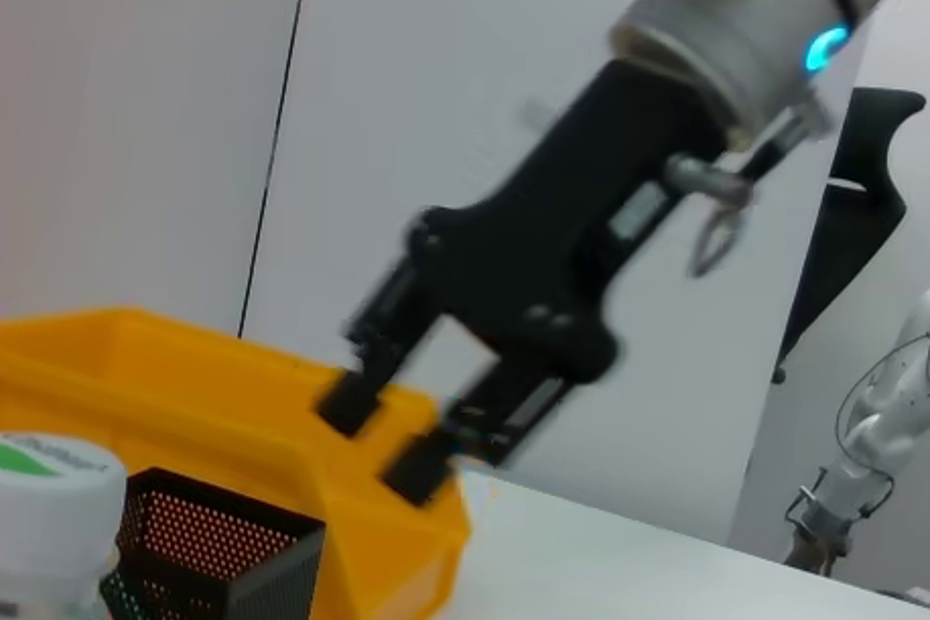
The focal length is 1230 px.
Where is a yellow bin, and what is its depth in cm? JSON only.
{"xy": [23, 379], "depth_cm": 51.0}
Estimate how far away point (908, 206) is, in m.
2.398
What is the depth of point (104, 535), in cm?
22.6
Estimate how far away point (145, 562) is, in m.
0.369
